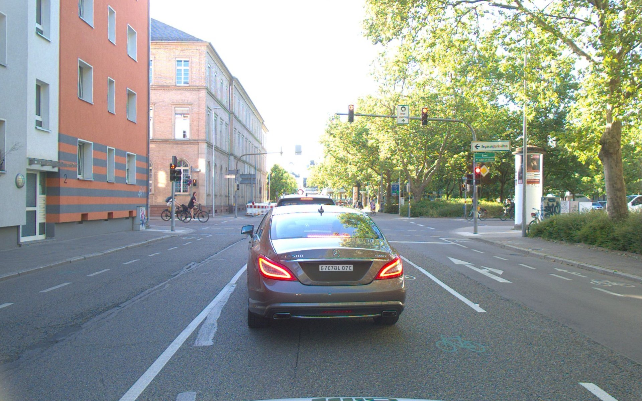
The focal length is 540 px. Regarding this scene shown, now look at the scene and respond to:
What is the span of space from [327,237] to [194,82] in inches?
1617

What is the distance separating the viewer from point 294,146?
4777 centimetres

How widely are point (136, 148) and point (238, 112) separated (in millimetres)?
36112

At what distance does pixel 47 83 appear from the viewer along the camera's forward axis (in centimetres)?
1704

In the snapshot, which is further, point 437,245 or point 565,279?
point 437,245

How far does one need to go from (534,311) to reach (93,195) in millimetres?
17432

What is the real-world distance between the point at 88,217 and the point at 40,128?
412cm

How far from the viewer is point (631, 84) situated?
18.1 m

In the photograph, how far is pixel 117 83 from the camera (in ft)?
75.2

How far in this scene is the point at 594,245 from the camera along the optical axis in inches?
681

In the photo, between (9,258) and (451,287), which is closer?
(451,287)

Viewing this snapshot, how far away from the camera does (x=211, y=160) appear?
46.8 metres

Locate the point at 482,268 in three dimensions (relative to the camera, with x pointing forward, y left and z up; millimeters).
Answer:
(12631, -3659, -1598)

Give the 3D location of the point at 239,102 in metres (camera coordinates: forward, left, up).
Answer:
(62.55, 10.01, 10.48)

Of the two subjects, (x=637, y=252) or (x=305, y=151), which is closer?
(x=637, y=252)

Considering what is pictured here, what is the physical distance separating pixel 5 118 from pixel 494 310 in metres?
13.5

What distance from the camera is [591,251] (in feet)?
53.6

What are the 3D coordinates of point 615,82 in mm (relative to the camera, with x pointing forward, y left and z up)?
(17022, -9123, 3455)

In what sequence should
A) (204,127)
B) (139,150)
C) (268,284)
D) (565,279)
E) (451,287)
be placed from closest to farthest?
(268,284)
(451,287)
(565,279)
(139,150)
(204,127)

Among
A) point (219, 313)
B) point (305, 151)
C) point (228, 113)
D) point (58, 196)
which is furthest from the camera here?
point (228, 113)

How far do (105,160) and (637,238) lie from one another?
745 inches

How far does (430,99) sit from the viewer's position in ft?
148

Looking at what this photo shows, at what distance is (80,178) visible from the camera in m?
19.3
